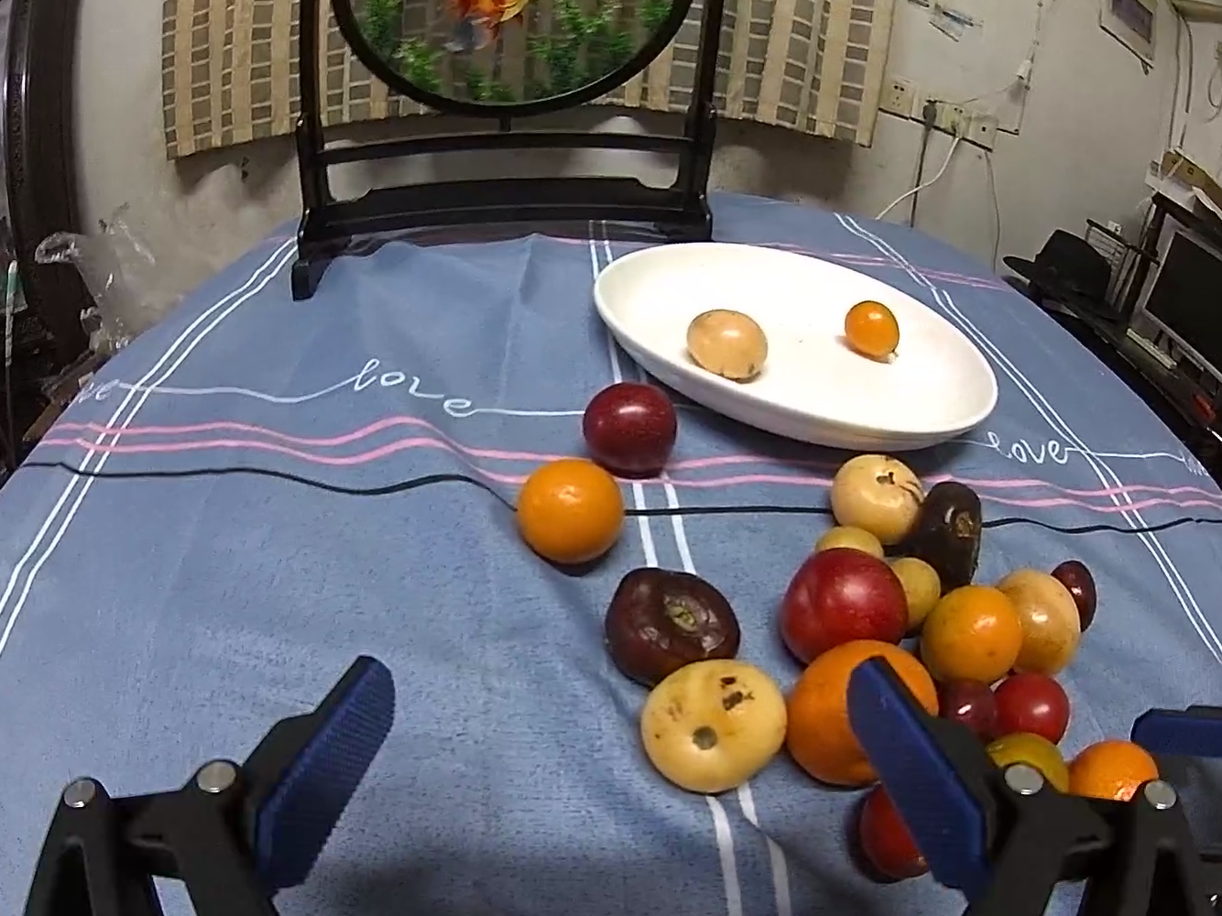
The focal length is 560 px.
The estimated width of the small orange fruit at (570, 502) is 3.7 cm.
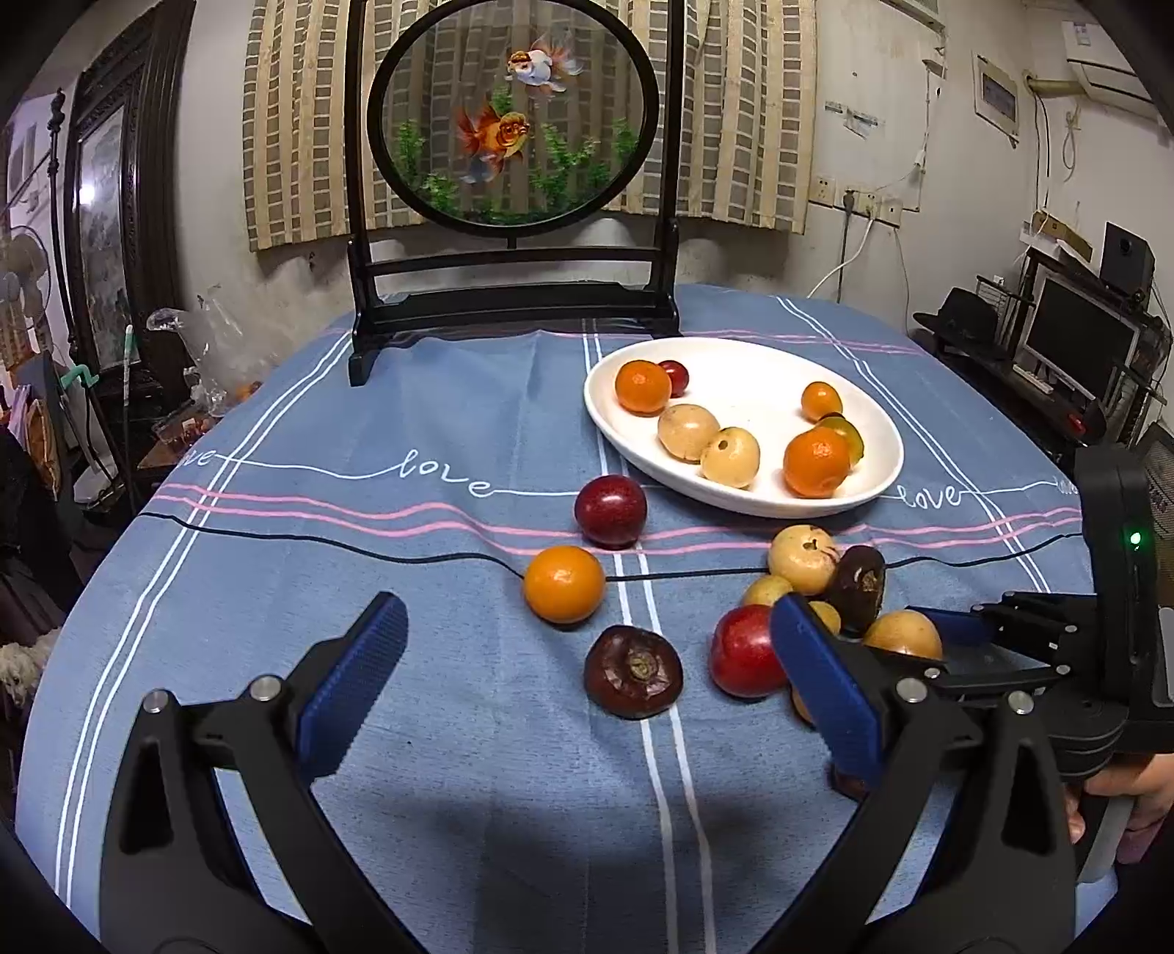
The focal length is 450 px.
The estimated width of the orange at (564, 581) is 3.7 cm.
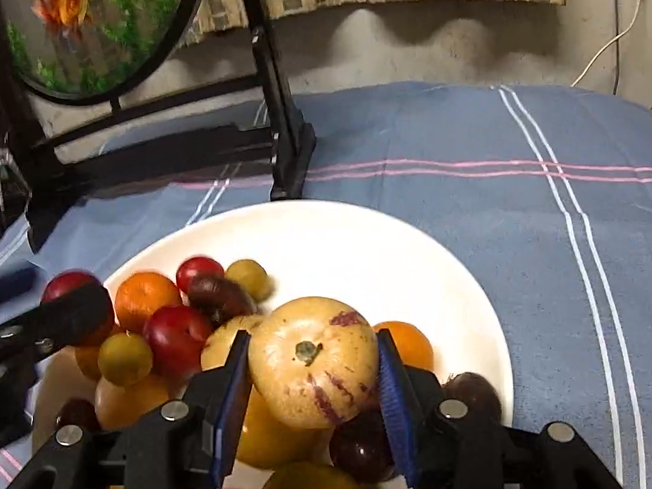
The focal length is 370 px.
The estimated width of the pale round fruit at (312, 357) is 3.8 cm.
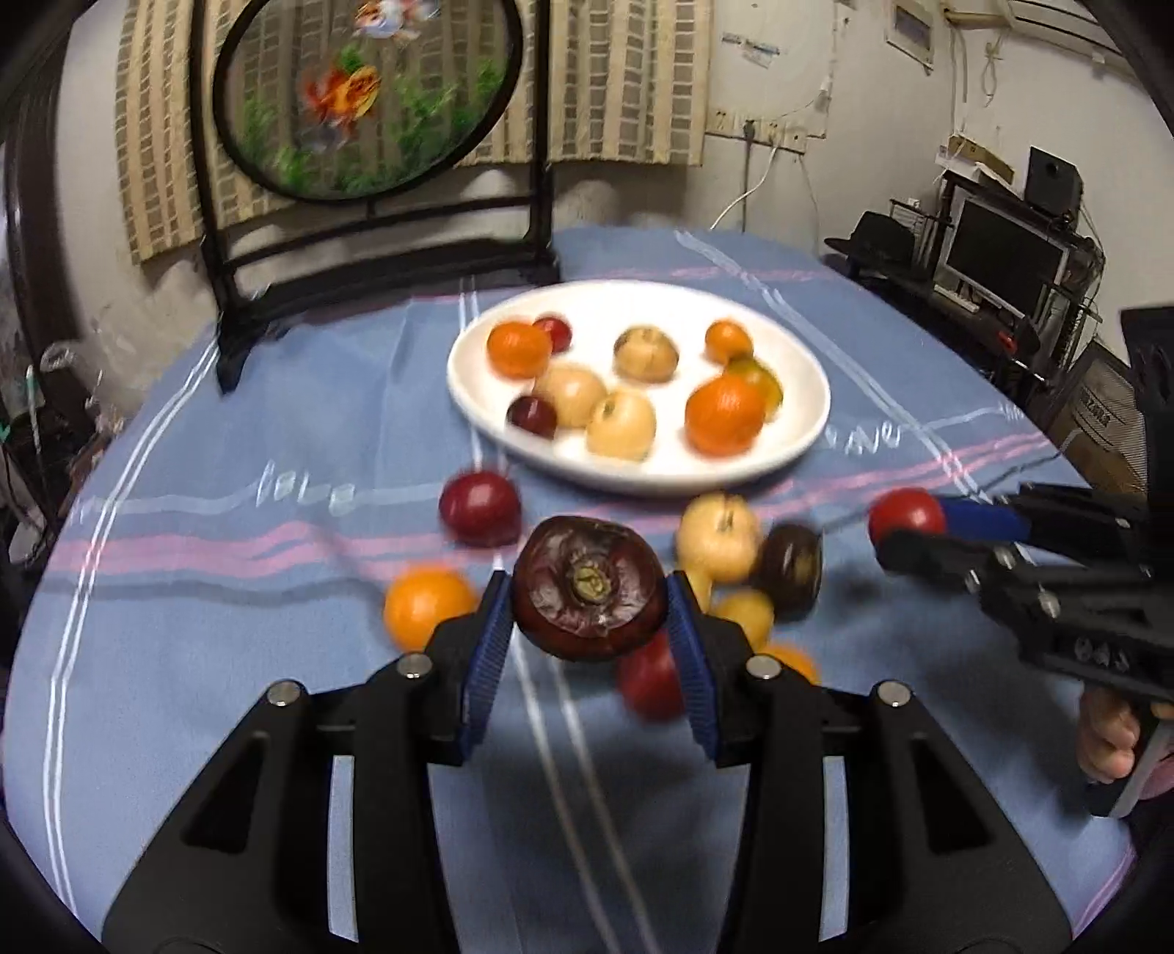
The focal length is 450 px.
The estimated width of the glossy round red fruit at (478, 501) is 3.7 cm.
